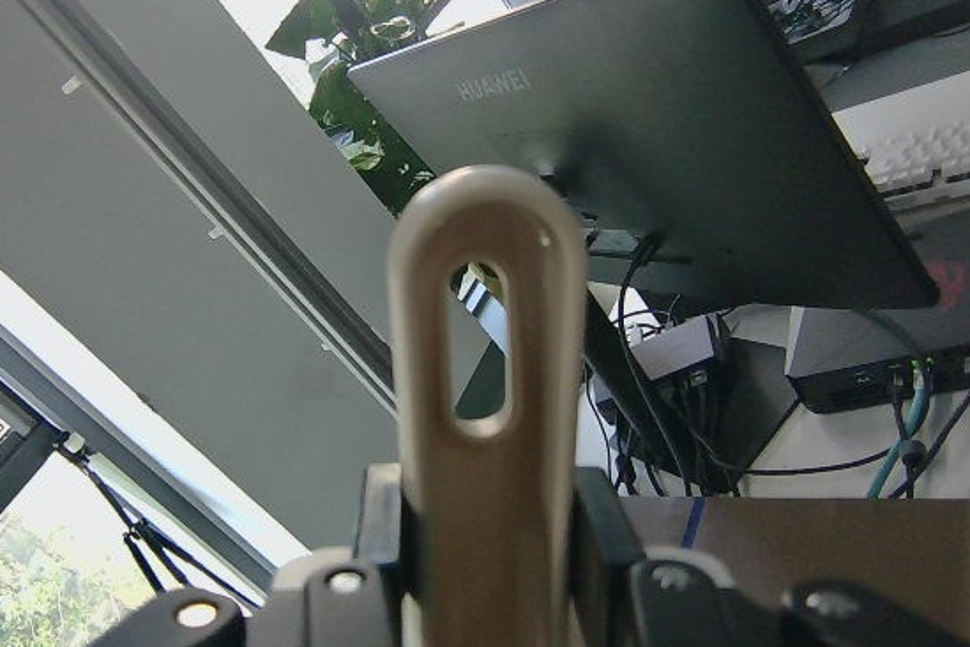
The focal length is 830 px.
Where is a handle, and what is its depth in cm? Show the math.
Position in the image: (488, 481)
Opposite edges: (400, 447), (573, 447)
Span in the image = 573 - 400 = 173 px
Physical span ≈ 2.8 cm
Depth = focal length · physical span / span in the image = 830 · 2.8 / 173 = 13.4 cm
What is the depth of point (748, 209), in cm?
60.9
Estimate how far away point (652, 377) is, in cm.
85.3
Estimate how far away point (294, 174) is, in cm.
203.8
